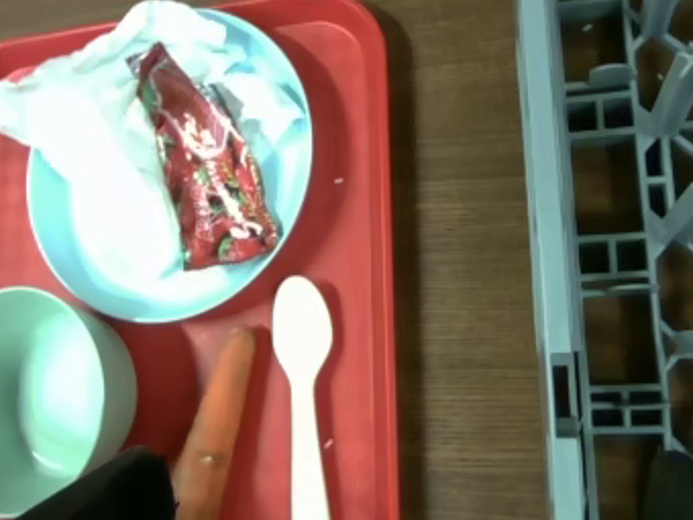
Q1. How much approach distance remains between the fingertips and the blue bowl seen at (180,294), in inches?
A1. 10.1 in

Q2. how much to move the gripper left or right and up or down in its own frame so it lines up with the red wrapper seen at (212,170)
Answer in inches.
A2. Left by 4.3 in and down by 1.9 in

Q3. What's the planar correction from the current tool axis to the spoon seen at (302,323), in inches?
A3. Left by 2.2 in and down by 4.6 in

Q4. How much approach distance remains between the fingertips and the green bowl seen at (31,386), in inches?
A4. 9.9 in

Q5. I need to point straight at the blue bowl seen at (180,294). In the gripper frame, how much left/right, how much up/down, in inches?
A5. Left by 5.1 in and down by 4.5 in

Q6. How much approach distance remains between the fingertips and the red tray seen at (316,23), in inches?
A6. 13.2 in

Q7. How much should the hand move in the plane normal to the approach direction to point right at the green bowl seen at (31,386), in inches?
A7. Left by 8.9 in and down by 6.9 in

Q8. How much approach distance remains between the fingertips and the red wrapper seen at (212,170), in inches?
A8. 11.0 in

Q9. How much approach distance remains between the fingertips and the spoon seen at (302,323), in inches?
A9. 9.1 in

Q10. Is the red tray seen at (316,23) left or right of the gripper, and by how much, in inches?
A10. Left by 2.1 in

